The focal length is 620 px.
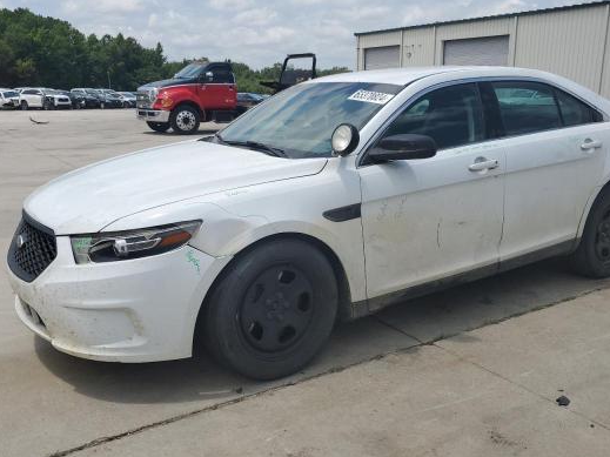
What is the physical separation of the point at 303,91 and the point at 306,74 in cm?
643

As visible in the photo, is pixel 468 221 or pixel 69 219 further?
pixel 468 221

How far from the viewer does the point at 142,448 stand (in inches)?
105

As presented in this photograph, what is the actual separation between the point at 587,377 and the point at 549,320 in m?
0.78

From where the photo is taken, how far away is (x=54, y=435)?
9.13 ft

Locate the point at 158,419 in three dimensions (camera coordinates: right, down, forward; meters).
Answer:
(-0.68, 0.89, 2.90)

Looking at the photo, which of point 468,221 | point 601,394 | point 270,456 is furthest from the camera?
point 468,221

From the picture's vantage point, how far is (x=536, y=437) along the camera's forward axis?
8.88ft

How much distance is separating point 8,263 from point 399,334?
228 cm

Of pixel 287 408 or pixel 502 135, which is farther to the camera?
pixel 502 135

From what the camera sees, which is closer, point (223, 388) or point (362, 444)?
point (362, 444)

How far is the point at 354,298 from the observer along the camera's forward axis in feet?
11.2

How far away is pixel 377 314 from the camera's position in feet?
13.7

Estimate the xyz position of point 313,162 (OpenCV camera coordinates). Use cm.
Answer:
(4, -35, 333)

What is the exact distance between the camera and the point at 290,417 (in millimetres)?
2888

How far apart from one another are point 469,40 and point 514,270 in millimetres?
35475

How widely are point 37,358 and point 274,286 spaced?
150 cm

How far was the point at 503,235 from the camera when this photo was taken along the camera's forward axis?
3.98m

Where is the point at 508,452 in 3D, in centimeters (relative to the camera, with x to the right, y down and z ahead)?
(85, 94, 260)

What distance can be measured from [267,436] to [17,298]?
5.44 ft

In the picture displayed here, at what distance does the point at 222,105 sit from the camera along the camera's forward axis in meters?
18.9

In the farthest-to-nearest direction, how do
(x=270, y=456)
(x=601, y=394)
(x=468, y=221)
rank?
(x=468, y=221)
(x=601, y=394)
(x=270, y=456)

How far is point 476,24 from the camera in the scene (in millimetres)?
36679
